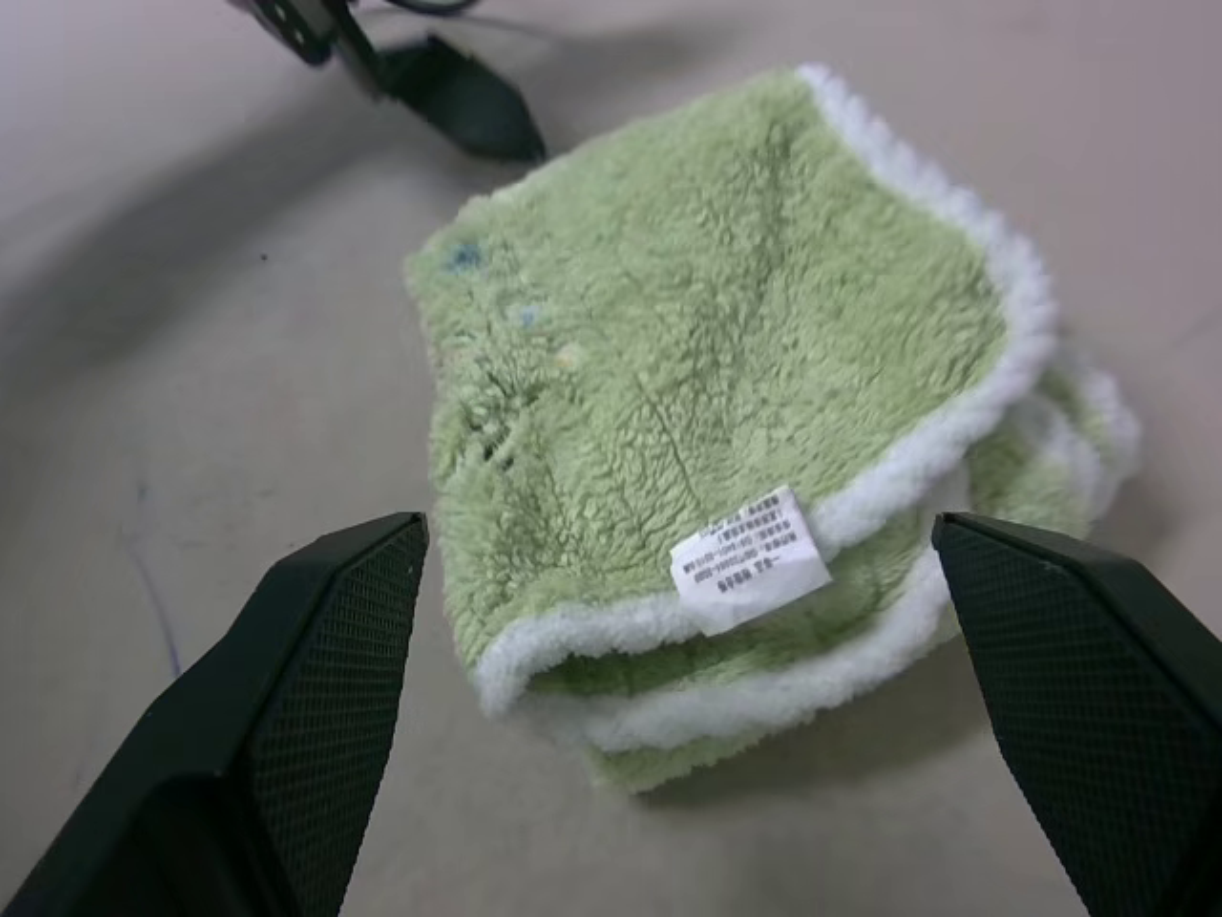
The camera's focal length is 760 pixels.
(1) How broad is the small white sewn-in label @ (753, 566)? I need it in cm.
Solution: around 2.4 cm
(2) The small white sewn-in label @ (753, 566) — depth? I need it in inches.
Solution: around 4.9 in
